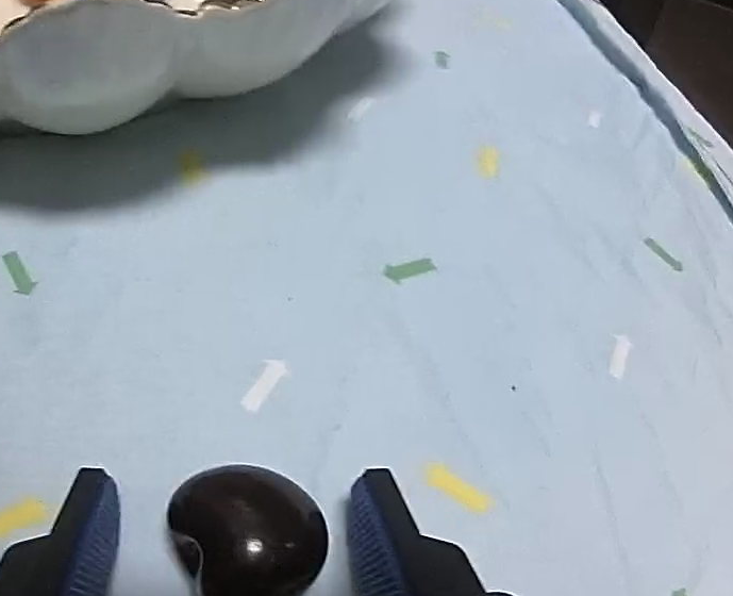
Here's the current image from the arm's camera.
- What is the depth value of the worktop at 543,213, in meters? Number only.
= 0.200
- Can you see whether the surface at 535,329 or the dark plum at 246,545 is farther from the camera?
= surface at 535,329
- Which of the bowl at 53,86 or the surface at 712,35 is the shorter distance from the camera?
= bowl at 53,86
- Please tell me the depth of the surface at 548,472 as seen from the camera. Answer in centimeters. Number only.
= 14.4
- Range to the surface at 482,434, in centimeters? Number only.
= 14.7
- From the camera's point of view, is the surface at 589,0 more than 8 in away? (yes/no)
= Yes.
